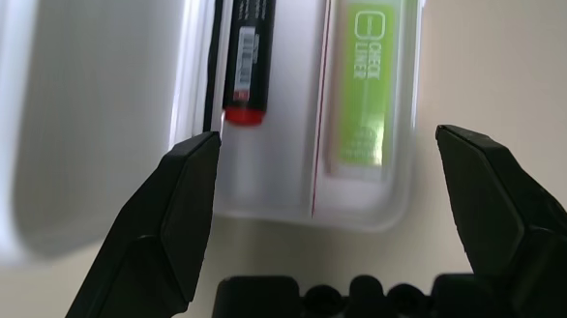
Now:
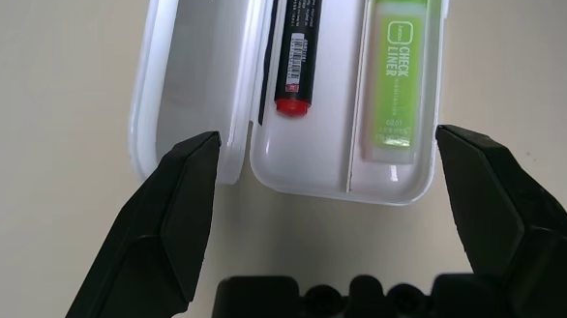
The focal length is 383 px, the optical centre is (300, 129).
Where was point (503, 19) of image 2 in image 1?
[490, 7]
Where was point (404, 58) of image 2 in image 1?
[375, 56]
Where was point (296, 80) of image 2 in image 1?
[246, 86]
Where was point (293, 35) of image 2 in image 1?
[242, 29]
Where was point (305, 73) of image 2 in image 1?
[257, 77]
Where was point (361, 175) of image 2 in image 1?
[326, 196]
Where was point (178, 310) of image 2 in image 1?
on the gripper
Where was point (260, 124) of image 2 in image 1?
hidden
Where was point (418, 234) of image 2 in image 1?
[392, 261]
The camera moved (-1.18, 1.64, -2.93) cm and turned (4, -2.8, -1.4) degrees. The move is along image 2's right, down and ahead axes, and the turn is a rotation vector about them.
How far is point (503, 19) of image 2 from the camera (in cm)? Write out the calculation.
Match in image 1: (490, 7)
Lens distortion: small
Corrected for the turn = (490, 7) rotated by (-4, 2.8, 1.4) degrees = (513, 38)
Disparity in y = 38 - 19 = 19 px
Pixels from centre = 38 - 129 = -91 px
Depth = (focal length · move down - pixels from centre · move ahead) / disparity = (383 · 1.64 - (-91) · (-2.93)) / 19 = (628.12 - 266.63) / 19 = 361.49 / 19 = 19.0 cm
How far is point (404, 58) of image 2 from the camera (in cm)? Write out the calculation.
Match in image 1: (375, 56)
Lens distortion: small
Corrected for the turn = (375, 56) rotated by (-4, 2.8, 1.4) degrees = (395, 85)
Disparity in y = 85 - 58 = 27 px
Pixels from centre = 85 - 129 = -44 px
Depth = (focal length · move down - pixels from centre · move ahead) / disparity = (383 · 1.64 - (-44) · (-2.93)) / 27 = (628.12 - 128.92) / 27 = 499.2 / 27 = 18.5 cm
